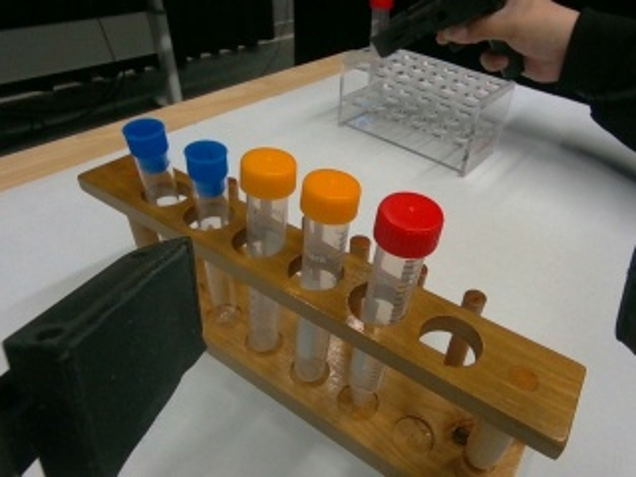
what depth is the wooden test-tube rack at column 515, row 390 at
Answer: Somewhere near 5.5 inches.
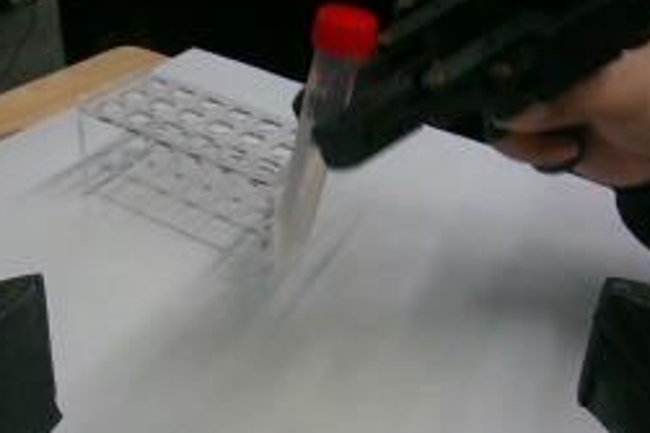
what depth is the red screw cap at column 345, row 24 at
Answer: Somewhere near 7.5 inches.
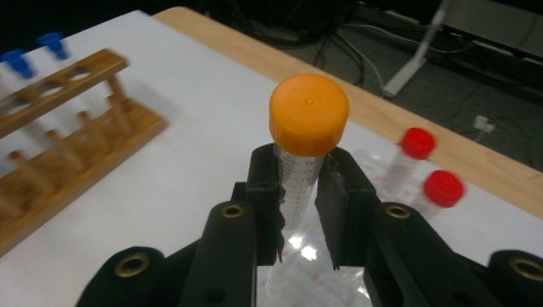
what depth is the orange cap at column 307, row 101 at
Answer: Somewhere near 2.3 inches.
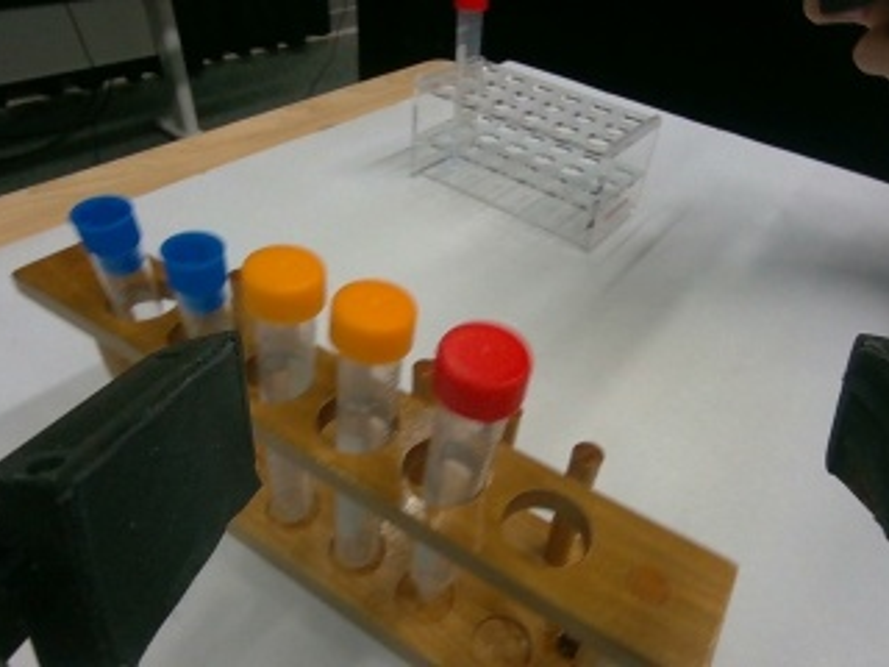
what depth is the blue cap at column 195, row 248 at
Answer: Somewhere near 6.5 inches.
